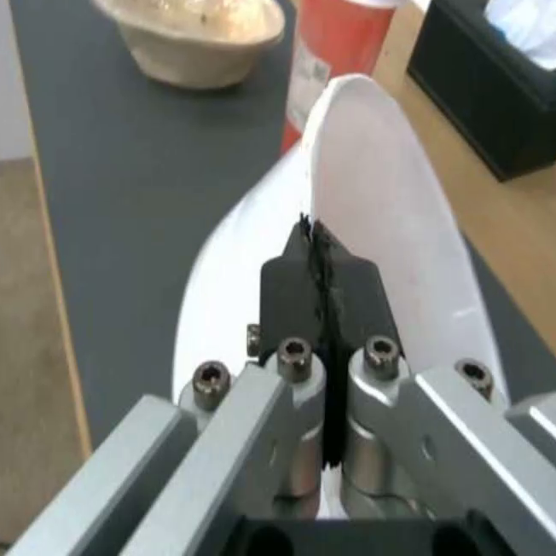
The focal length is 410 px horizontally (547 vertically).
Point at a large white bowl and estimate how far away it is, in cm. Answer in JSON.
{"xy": [376, 198], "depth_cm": 23.8}
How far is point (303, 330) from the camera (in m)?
0.101
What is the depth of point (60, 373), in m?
1.020
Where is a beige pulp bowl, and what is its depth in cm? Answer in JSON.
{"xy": [194, 18], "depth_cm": 51.8}
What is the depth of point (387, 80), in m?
0.606
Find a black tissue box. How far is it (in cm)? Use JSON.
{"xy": [500, 105], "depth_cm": 51.2}
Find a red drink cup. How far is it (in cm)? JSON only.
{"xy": [330, 36], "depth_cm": 31.2}
